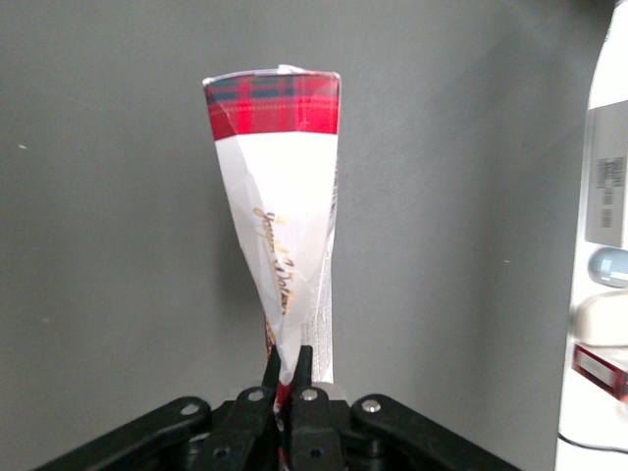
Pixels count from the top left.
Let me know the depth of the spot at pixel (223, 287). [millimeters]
Depth: 476 millimeters.
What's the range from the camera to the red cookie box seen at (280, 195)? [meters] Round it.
Looks like 0.12 meters.
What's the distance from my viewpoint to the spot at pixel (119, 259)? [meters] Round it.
The camera is 0.47 meters from the spot at pixel (119, 259).
